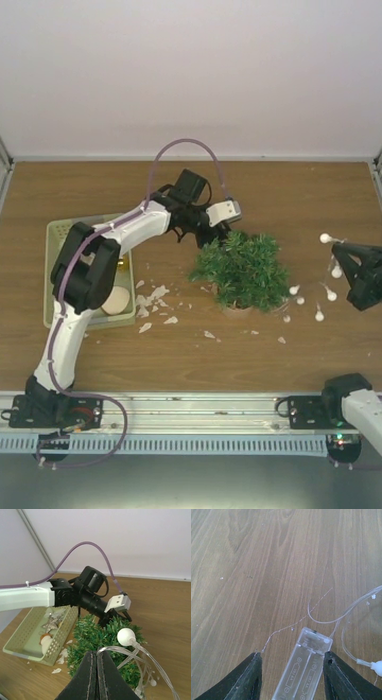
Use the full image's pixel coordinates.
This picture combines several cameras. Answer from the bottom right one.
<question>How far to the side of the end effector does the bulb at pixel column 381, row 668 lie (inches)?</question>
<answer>right 3.6 in</answer>
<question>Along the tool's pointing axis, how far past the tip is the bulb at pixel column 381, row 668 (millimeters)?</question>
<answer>45 mm</answer>
